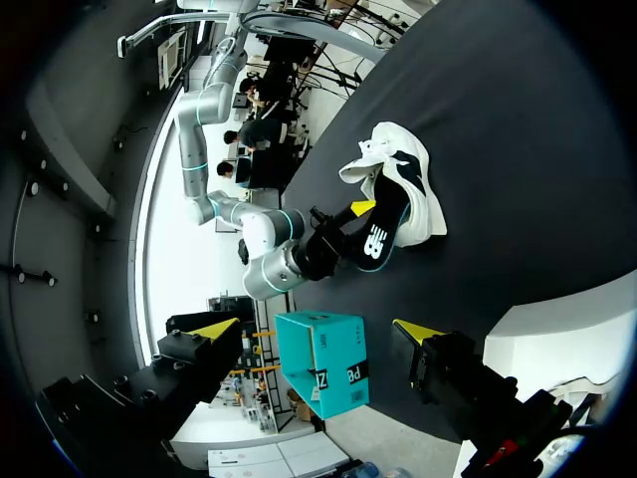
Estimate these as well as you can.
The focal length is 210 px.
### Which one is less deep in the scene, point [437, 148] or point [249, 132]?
point [437, 148]

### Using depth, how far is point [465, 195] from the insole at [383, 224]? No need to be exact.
16 cm

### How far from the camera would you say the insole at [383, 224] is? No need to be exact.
32 cm

